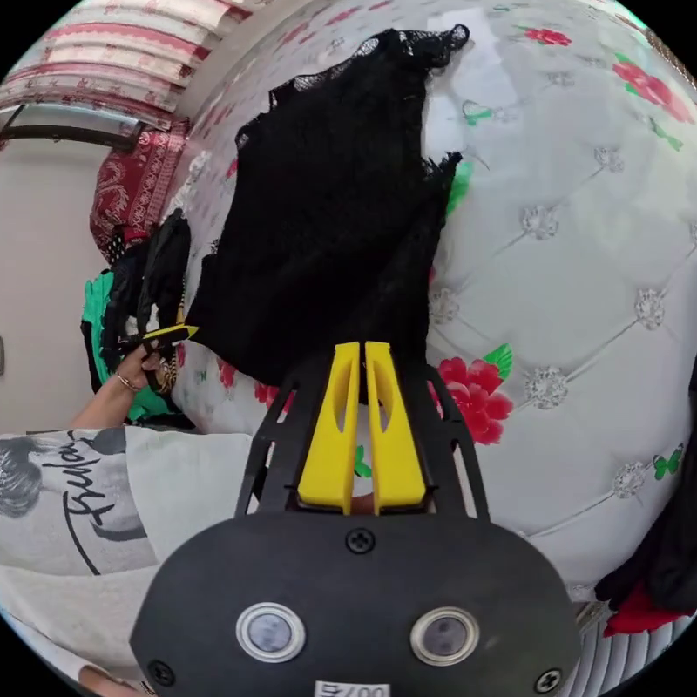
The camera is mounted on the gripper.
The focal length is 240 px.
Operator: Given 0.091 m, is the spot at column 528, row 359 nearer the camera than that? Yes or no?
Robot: No
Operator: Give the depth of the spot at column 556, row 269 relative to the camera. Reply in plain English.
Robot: The estimated depth of the spot at column 556, row 269 from the camera is 0.162 m.
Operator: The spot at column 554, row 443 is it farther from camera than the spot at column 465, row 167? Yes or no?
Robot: No
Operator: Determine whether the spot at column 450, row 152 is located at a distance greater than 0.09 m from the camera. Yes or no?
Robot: Yes
